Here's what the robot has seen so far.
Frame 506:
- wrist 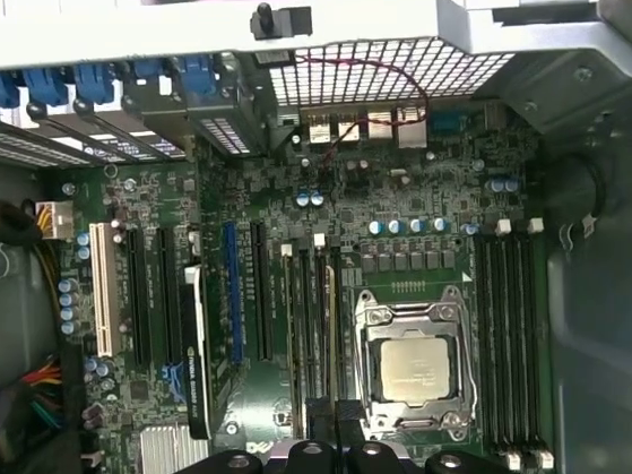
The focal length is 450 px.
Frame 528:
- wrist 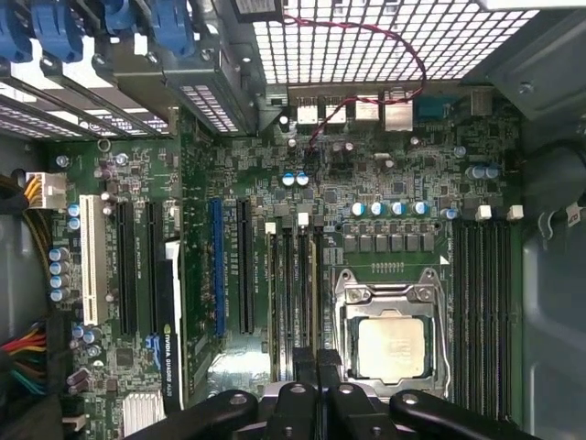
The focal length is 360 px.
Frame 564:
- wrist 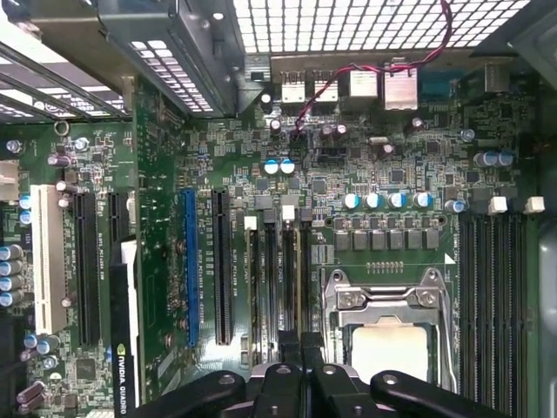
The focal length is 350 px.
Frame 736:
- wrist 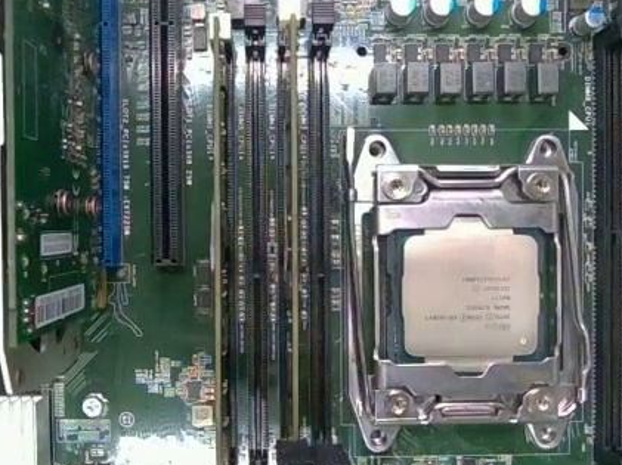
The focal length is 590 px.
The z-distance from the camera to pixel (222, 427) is six inches.
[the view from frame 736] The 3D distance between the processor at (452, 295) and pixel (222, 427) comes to three inches.
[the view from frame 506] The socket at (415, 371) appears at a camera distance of eleven inches.
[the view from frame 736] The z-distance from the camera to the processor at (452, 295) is seven inches.
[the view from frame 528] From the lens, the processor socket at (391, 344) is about nine inches away.
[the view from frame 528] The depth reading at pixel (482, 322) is ten inches.
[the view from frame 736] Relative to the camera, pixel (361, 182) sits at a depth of eight inches.
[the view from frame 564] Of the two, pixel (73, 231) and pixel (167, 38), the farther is pixel (73, 231).
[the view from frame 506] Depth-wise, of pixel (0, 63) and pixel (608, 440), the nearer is pixel (0, 63).
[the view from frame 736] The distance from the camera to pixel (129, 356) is seven inches.
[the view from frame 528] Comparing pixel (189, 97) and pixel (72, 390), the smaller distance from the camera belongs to pixel (189, 97).
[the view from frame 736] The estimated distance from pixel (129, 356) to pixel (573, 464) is six inches.
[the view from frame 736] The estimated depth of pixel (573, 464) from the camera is eight inches.
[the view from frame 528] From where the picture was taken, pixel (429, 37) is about six inches away.
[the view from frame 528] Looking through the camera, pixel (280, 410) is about four inches away.
